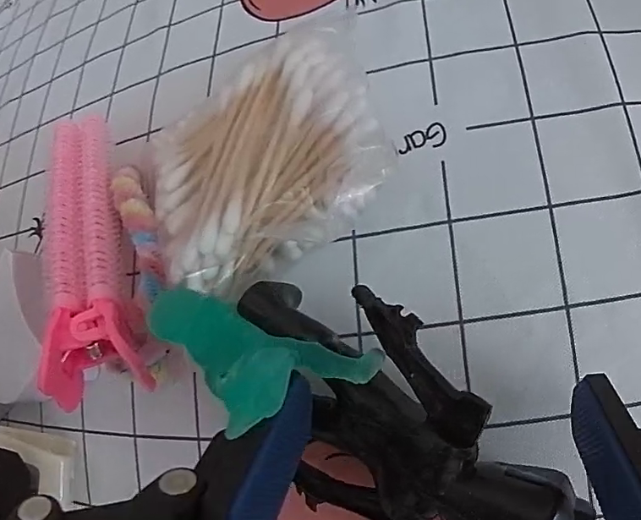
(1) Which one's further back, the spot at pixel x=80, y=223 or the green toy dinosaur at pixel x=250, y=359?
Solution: The spot at pixel x=80, y=223 is the more distant one.
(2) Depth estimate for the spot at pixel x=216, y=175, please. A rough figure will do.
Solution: 148 millimetres, roughly.
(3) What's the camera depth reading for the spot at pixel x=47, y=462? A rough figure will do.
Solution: It's 166 millimetres away.
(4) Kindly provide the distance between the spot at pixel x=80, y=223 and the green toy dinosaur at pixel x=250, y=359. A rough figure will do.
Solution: My estimate is 80 millimetres.
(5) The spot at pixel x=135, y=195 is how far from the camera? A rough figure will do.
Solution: The camera is 161 millimetres from the spot at pixel x=135, y=195.
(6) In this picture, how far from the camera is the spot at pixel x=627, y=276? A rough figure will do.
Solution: Depth: 122 millimetres.
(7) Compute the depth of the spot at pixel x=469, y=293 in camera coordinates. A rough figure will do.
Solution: The spot at pixel x=469, y=293 sits about 139 millimetres away.
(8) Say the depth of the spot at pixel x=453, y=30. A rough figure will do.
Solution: Close to 162 millimetres.
